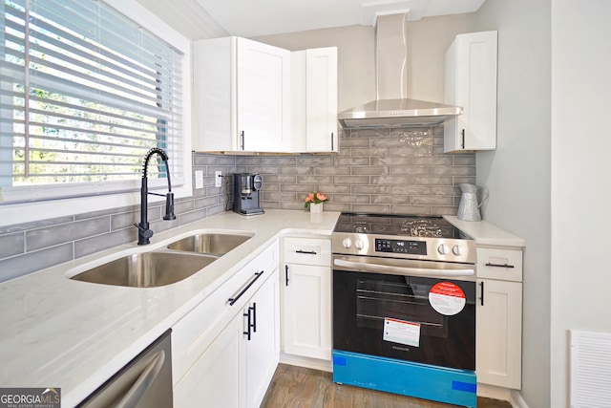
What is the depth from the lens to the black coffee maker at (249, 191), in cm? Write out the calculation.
Opposite edges: (247, 172), (247, 215)
Actual span across the view: about 35.5 cm
Span in pixels = 215 - 172 = 43 px
Focal length: about 280 px
Distance = focal length * actual span / span in pixels = 280 * 35.5 / 43 = 231.2 cm
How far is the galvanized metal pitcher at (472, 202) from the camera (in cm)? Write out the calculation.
Opposite edges: (472, 184), (472, 221)
Actual span across the view: about 27.2 cm
Span in pixels = 221 - 184 = 37 px
Distance = focal length * actual span / span in pixels = 280 * 27.2 / 37 = 205.8 cm
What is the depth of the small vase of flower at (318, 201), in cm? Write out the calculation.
Opposite edges: (304, 199), (329, 199)
Actual span across the view: about 21.1 cm
Span in pixels = 329 - 304 = 25 px
Distance = focal length * actual span / span in pixels = 280 * 21.1 / 25 = 236.3 cm
